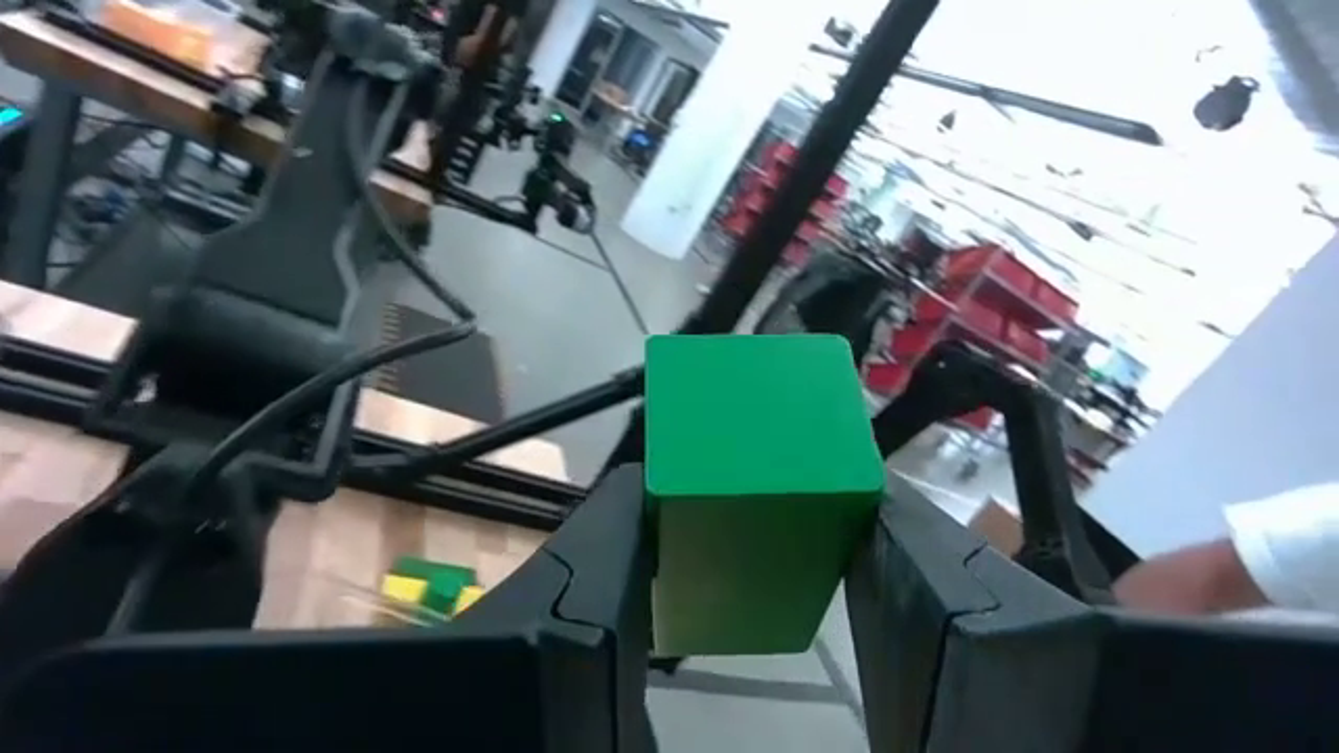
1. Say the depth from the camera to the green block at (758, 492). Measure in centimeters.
8.7 cm from the camera.
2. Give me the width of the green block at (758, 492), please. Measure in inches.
It's about 1.2 in across.
